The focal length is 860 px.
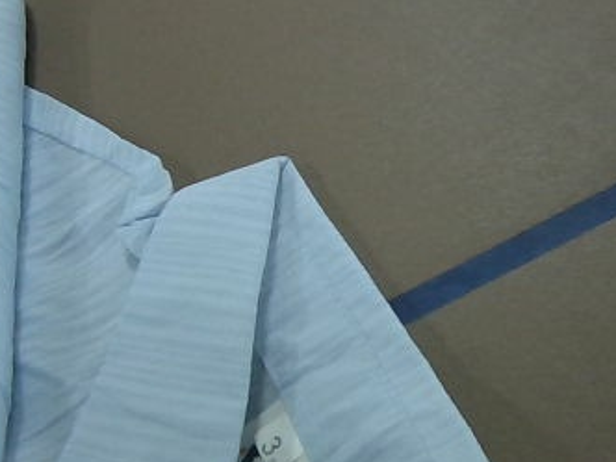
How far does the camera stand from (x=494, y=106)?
0.279 metres

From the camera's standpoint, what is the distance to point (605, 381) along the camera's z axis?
0.221 m

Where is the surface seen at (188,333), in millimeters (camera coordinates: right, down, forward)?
(-35, 30, 254)

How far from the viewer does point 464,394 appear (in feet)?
0.764

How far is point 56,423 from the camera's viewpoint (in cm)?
27.2

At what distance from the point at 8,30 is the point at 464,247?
0.214 metres

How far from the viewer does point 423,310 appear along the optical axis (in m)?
0.250

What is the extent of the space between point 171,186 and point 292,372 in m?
0.093

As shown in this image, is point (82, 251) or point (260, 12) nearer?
point (82, 251)

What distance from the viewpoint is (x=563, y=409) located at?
0.222m

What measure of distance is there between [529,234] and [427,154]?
0.046 meters

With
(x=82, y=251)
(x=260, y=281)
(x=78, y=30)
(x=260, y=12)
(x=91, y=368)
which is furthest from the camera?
(x=78, y=30)

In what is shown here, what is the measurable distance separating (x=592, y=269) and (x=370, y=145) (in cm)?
8.7

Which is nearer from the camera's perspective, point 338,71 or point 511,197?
point 511,197

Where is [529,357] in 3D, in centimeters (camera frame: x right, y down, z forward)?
(6.1, 3.5, 23.2)

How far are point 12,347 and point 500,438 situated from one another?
160 mm

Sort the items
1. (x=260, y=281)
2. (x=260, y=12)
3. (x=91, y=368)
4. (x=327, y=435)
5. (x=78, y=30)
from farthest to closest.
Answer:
(x=78, y=30), (x=260, y=12), (x=91, y=368), (x=260, y=281), (x=327, y=435)

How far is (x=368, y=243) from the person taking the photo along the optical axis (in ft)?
0.879

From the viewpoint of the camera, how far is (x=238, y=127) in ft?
1.021

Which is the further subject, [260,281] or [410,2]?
[410,2]

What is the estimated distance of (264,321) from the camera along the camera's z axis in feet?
0.834

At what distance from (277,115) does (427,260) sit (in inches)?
3.32

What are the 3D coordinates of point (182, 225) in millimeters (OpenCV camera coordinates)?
(-39, -2, 274)
